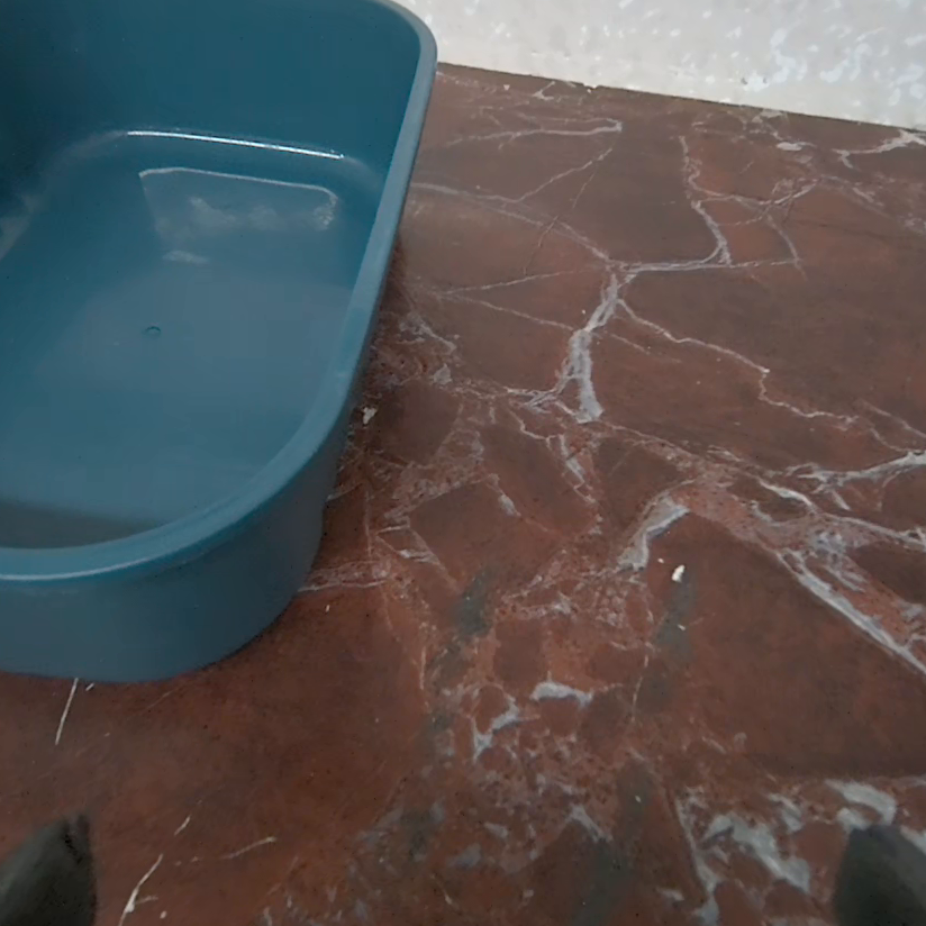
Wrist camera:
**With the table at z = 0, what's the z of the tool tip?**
0.073 m

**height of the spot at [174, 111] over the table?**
0.018 m

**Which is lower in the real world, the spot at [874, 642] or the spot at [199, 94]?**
the spot at [874, 642]

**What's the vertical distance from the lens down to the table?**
0.177 m

